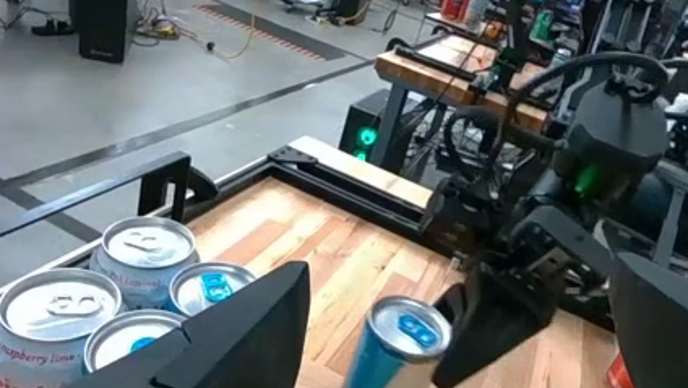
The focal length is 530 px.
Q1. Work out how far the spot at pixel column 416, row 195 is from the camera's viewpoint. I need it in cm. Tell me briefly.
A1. Close to 87 cm.

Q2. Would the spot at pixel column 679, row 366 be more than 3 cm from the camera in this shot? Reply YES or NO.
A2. YES

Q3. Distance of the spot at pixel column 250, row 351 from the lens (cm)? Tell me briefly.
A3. Close to 8 cm.

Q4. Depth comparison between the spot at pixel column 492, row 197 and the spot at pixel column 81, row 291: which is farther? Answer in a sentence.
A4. I think the spot at pixel column 492, row 197.

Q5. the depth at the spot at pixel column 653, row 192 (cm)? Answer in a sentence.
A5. The camera is 165 cm from the spot at pixel column 653, row 192.

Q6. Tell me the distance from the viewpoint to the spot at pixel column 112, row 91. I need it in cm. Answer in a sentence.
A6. I'd say 309 cm.

